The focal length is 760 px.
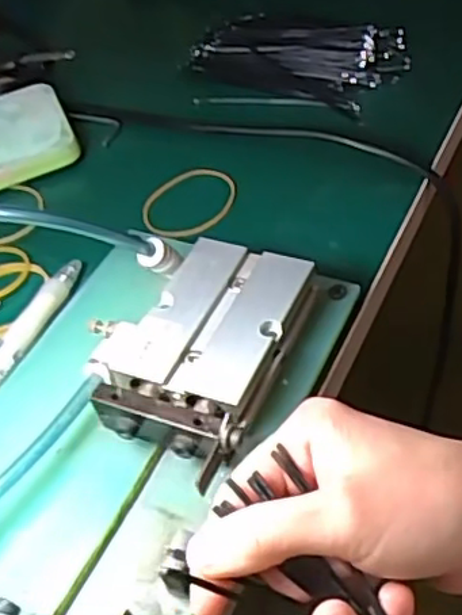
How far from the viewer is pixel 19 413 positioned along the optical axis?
0.306 meters

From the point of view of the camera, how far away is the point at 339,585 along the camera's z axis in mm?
234

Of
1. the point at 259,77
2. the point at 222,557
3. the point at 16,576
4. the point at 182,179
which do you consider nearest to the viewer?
the point at 222,557

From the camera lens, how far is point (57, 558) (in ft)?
0.937

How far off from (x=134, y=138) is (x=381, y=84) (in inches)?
5.76

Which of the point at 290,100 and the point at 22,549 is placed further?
the point at 290,100

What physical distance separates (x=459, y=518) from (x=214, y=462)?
0.276 feet

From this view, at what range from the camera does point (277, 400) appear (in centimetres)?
29.6

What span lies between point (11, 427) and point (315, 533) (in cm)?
13.3

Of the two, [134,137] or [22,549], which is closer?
[22,549]

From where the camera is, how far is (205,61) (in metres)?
0.467

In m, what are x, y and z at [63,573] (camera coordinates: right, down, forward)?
(-0.059, 0.095, 0.282)

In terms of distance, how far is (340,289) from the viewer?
1.062 ft

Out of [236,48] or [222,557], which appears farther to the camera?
[236,48]

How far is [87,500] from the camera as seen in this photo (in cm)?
29.3

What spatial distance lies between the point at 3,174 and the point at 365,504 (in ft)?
0.931

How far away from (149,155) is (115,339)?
153 millimetres

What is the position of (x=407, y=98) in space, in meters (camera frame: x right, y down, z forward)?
(0.102, -0.121, 0.426)

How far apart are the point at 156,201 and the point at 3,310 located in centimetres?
9.4

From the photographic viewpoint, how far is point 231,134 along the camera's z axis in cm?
42.2

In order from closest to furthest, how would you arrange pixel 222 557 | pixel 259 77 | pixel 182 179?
1. pixel 222 557
2. pixel 182 179
3. pixel 259 77

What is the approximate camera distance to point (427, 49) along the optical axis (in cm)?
45.5

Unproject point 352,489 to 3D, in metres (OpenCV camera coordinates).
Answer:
(0.037, 0.055, 0.227)
